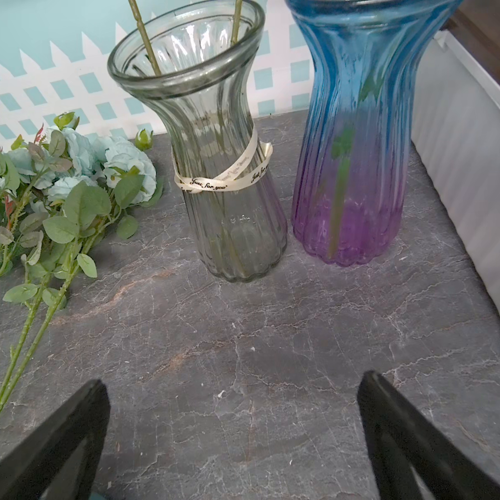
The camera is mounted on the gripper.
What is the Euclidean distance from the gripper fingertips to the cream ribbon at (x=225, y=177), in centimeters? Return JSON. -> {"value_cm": 15.1}
